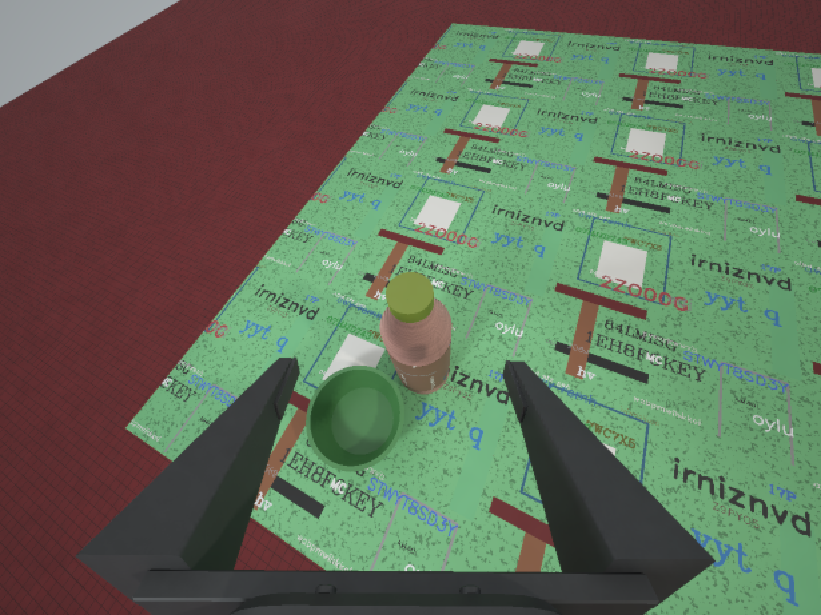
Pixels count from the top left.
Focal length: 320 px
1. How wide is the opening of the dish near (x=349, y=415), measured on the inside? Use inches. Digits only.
3.3
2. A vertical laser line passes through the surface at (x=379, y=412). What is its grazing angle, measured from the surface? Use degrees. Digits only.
90
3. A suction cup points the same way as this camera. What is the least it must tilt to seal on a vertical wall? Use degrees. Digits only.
62
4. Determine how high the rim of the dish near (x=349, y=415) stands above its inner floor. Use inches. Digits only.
1.2
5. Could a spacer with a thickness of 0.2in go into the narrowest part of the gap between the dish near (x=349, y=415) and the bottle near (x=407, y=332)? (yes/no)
Yes.
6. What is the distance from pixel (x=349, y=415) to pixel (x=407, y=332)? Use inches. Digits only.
6.1
